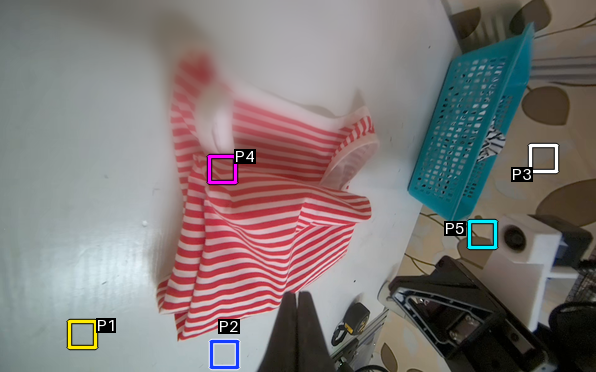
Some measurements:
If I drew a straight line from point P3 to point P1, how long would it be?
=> About 828 mm
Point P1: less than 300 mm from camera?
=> Yes
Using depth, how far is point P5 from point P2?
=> About 673 mm
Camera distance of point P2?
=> About 259 mm
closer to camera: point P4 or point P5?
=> Point P4
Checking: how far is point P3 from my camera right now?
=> About 488 mm
